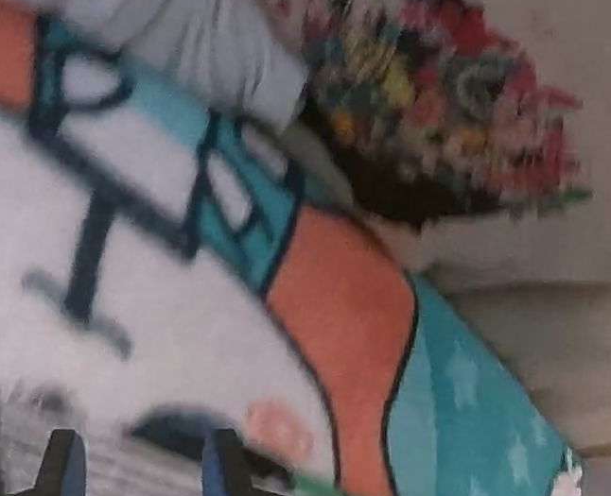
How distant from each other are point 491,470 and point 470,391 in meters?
0.080

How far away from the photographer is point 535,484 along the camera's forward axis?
55.4 centimetres

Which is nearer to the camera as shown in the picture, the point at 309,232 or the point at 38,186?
the point at 38,186

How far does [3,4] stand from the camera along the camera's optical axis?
8.84 inches

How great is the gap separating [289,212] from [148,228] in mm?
97

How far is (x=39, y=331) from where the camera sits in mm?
200

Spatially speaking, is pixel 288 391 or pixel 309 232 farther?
pixel 309 232

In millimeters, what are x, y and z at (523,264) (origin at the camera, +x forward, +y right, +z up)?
(330, 131, -7)

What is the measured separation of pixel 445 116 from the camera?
241 millimetres

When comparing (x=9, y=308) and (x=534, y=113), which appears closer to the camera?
(x=9, y=308)

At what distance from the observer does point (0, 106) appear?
0.211 meters

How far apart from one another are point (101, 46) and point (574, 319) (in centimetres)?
41.9

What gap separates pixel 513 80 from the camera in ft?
0.690

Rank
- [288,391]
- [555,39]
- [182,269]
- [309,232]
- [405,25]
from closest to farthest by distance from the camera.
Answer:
[555,39]
[405,25]
[182,269]
[288,391]
[309,232]

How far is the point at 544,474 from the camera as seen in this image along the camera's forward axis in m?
0.581

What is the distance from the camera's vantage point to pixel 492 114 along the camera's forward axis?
22.8 centimetres

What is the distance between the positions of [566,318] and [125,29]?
410 millimetres

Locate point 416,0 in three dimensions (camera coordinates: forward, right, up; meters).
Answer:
(0.204, 0.046, 0.092)

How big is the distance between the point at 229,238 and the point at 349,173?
0.250 feet

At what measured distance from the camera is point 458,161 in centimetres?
25.9

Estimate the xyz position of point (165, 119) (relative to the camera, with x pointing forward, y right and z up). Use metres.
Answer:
(0.275, -0.066, 0.064)

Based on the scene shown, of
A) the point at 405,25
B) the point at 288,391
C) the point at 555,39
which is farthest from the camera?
the point at 288,391

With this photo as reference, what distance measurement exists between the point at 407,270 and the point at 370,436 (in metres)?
0.126
